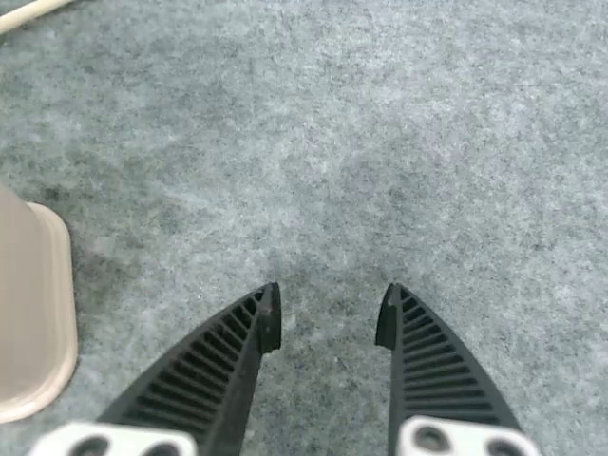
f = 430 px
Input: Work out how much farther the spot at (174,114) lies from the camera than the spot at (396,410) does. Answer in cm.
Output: roughly 9.5 centimeters
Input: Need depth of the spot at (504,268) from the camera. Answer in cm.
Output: roughly 17.1 centimeters
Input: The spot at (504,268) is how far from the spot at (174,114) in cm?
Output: roughly 14.7 centimeters
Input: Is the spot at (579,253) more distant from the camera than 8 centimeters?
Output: yes
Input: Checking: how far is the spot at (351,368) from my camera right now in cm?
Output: roughly 14.9 centimeters
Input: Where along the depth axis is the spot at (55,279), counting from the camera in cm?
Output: roughly 14.0 centimeters
